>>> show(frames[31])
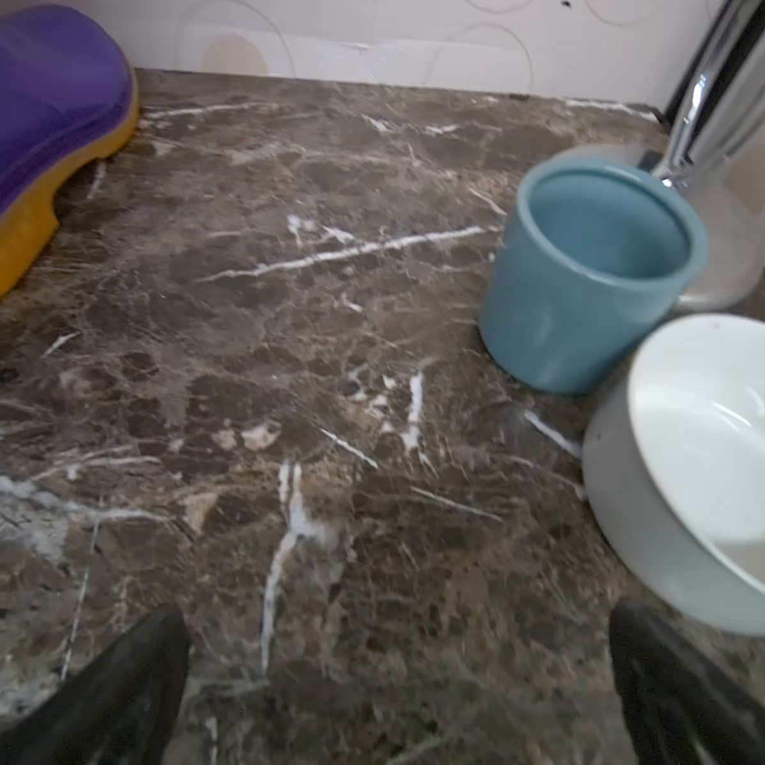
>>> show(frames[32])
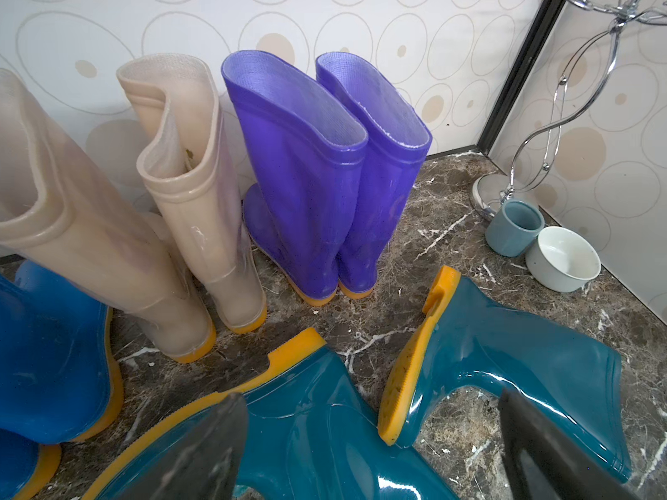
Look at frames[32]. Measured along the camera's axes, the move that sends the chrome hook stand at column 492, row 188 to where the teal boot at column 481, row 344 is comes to 125 millimetres to the left, 241 millimetres down and 254 millimetres back.
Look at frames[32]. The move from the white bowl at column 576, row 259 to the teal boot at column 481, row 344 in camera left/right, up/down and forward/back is 238 millimetres to the left, 98 millimetres down and 157 millimetres back.
